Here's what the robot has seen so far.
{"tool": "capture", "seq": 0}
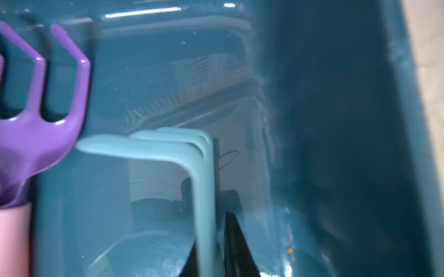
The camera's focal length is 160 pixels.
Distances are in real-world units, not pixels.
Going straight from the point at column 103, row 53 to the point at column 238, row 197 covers 13 centimetres.
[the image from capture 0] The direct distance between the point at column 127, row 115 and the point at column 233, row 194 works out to 9 centimetres.
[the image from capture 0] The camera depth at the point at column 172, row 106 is 11 centimetres.
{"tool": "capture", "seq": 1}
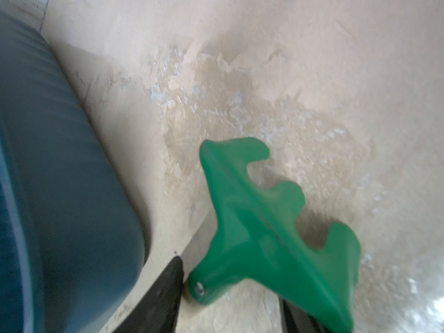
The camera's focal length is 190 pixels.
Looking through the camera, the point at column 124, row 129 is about 17 centimetres away.
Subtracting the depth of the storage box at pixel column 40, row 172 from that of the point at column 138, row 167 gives 5 centimetres.
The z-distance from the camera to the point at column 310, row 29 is 10 centimetres.
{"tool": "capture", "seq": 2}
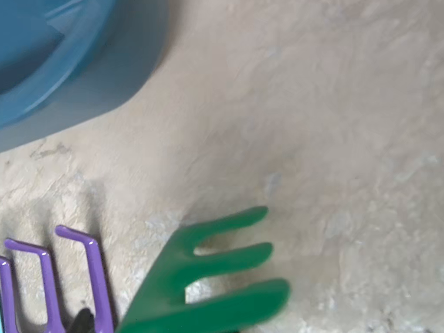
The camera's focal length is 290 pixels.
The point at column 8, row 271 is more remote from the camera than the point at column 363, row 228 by 2 centimetres.
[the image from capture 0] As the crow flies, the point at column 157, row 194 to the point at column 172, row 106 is 6 centimetres.
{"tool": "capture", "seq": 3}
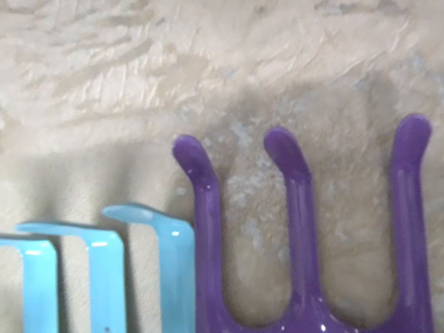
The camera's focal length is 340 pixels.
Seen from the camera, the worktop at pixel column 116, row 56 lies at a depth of 13 centimetres.
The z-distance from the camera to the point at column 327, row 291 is 10 centimetres.
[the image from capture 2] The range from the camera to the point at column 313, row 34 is 13 centimetres.
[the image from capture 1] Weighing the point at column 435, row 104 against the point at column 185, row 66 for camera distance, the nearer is the point at column 435, row 104.
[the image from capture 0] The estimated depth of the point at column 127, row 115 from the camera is 11 centimetres.
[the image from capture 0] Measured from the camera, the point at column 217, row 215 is 11 centimetres away.
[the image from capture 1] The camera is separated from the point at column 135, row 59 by 17 centimetres.
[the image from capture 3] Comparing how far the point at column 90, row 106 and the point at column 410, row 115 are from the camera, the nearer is the point at column 410, row 115.
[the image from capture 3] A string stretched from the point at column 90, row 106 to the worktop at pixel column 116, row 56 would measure 2 centimetres.
